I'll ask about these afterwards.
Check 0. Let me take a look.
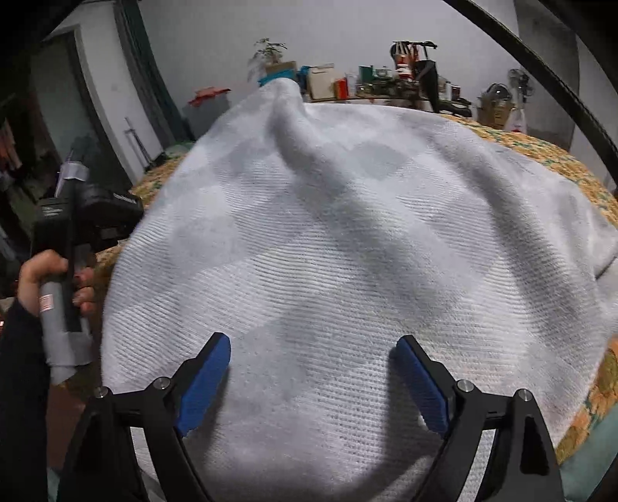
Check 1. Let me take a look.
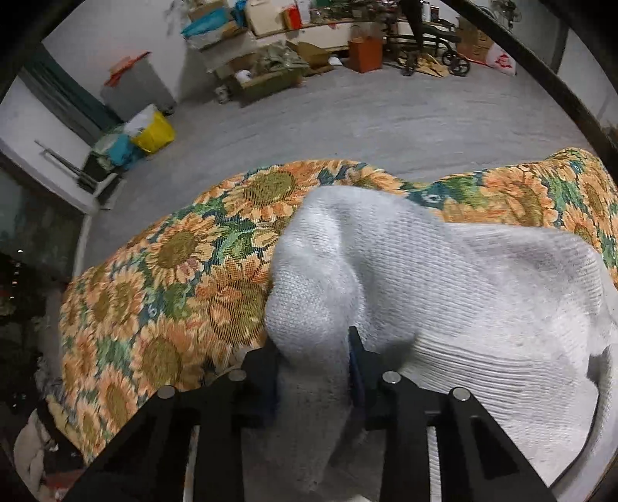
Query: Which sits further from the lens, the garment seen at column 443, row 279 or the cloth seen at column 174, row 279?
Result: cloth
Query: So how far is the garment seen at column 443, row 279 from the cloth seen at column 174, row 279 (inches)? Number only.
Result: 8.4
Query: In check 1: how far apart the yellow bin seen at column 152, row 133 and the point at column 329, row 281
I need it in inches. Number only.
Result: 74.5
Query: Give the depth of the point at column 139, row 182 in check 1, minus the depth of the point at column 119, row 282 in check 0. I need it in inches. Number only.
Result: 48.5
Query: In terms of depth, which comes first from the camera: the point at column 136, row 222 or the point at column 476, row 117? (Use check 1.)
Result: point at column 476, row 117
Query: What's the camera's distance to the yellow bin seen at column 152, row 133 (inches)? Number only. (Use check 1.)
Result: 48.7
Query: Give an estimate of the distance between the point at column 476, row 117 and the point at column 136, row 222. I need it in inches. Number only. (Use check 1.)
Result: 88.8
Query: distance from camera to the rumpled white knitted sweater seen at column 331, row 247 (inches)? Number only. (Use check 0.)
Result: 5.5
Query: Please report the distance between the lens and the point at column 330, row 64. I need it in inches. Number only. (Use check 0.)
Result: 63.8
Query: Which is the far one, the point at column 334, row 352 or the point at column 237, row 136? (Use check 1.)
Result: point at column 237, row 136
